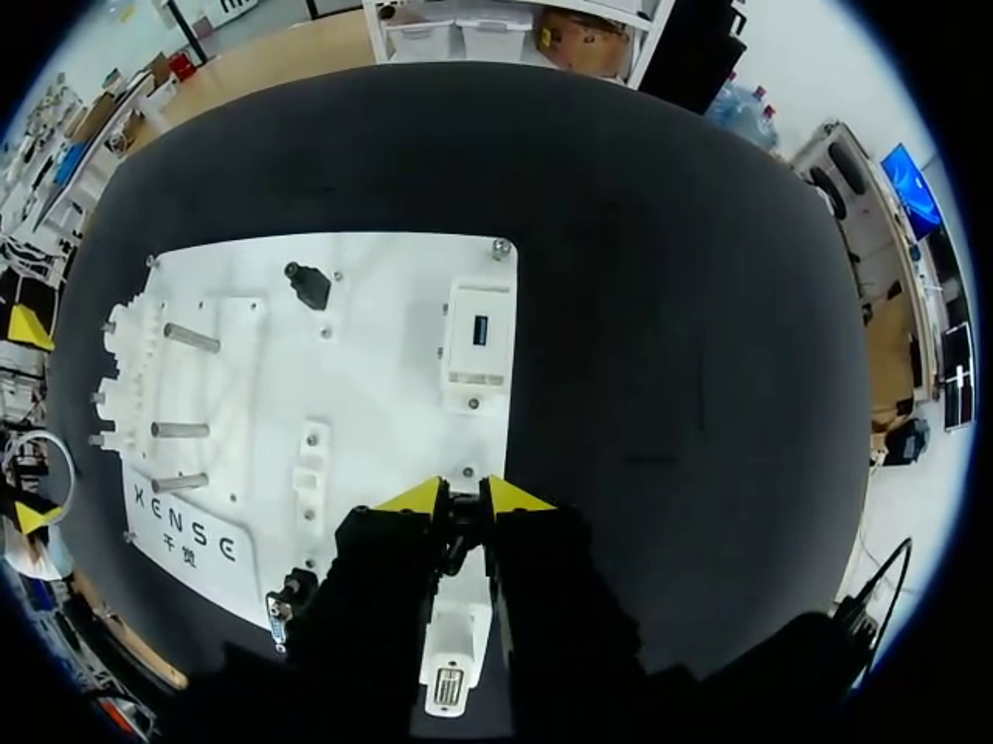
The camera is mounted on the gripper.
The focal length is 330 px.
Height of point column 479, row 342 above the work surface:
2.8cm.
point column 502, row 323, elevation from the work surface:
2.8cm.
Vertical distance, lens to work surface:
15.7cm.
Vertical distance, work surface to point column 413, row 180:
0.0cm.
